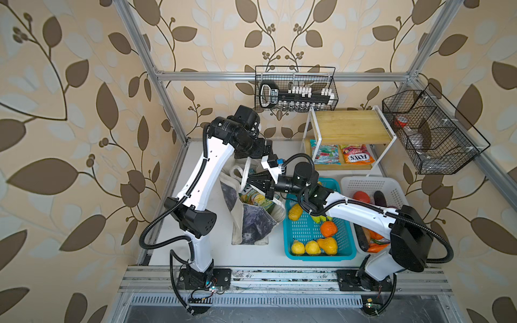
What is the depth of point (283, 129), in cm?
120.0
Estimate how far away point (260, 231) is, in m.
0.770
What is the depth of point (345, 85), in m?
0.990
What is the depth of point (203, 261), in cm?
62.6
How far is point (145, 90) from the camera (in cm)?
89.3
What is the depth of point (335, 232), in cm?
82.5
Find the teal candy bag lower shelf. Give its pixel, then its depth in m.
(326, 154), 0.902 m
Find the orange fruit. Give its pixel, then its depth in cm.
(328, 229), 82.1 cm
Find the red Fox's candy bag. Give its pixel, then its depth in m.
(353, 153), 0.914 m
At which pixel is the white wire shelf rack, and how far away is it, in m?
(336, 137), 0.776 m
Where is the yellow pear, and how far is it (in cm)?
(329, 245), 78.1 cm
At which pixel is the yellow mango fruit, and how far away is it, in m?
(294, 214), 0.872 m
